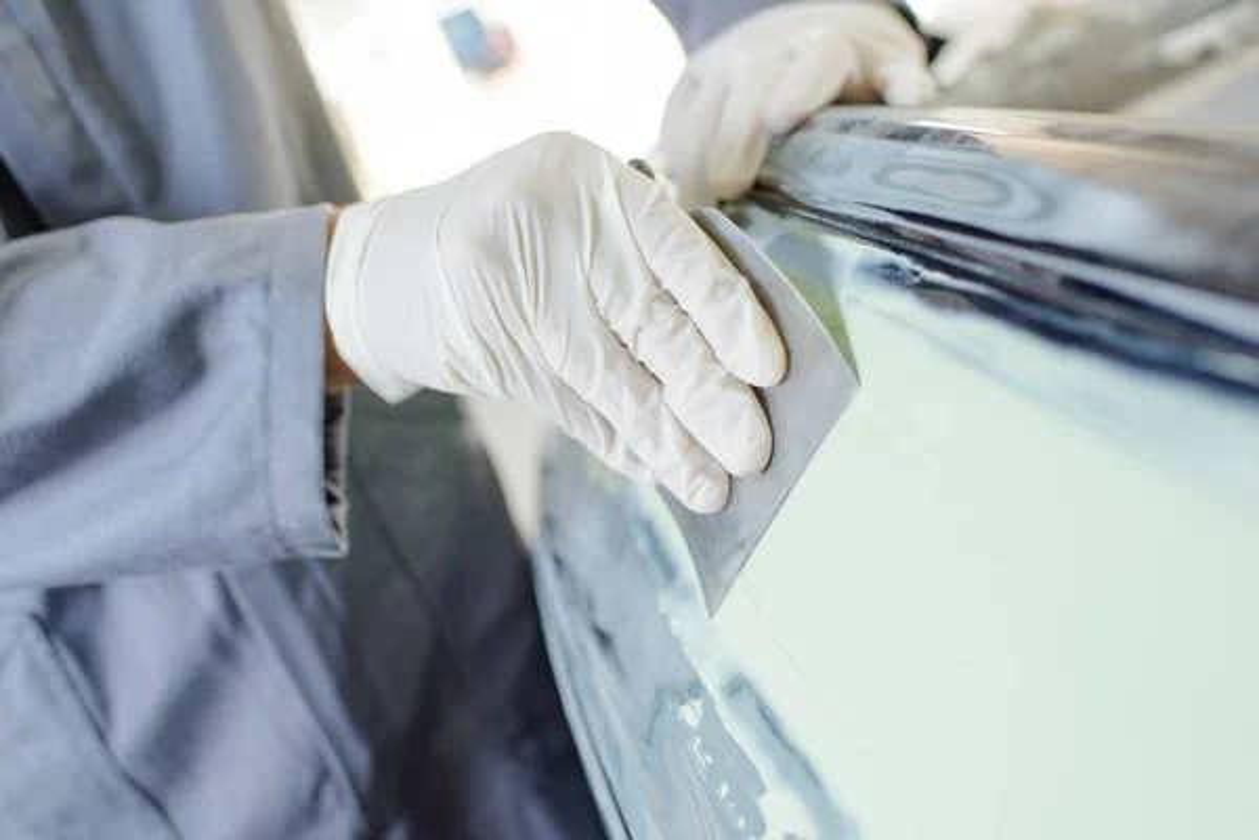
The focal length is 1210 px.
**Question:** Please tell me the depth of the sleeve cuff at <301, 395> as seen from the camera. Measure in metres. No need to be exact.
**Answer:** 0.50 metres

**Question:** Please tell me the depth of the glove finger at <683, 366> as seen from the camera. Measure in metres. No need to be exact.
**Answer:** 0.46 metres

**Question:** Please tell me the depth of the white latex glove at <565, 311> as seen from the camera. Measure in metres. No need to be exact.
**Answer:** 0.48 metres

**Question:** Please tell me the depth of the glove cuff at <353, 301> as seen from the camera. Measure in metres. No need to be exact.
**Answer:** 0.51 metres

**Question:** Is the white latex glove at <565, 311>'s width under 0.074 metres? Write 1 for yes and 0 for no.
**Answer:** 0

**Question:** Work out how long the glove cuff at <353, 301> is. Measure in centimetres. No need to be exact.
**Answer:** 8 centimetres

